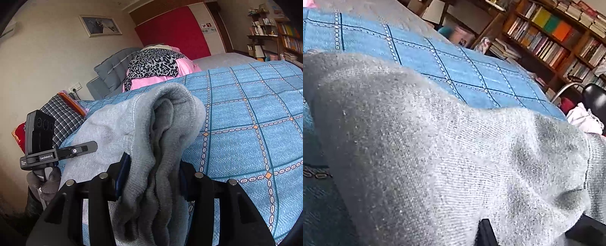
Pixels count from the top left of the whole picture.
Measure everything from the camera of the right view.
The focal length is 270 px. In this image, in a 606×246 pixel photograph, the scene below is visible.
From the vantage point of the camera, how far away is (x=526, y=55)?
2637 mm

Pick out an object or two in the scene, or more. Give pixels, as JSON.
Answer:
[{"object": "grey pants", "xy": [445, 154]}]

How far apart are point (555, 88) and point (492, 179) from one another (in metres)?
2.39

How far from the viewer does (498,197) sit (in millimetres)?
123

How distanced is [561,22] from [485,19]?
1.00 metres

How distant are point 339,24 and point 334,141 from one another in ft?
1.68

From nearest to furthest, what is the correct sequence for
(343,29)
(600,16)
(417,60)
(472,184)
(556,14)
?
(472,184)
(343,29)
(417,60)
(600,16)
(556,14)

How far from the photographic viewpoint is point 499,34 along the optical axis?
8.993ft

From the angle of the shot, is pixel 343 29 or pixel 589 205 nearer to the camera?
pixel 589 205

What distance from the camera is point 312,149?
10.01 inches

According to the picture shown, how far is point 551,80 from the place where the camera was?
233.7 cm

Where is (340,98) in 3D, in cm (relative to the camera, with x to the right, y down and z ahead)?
(-4.9, -1.2, 10.8)

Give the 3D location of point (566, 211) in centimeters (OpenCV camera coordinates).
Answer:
(7.2, 5.4, 15.2)

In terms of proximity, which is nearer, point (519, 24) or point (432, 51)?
point (432, 51)

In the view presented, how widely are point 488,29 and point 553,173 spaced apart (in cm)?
271.8

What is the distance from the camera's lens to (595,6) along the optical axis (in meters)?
2.12

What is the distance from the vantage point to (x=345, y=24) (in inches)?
20.83

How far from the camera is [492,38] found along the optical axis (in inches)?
108.96
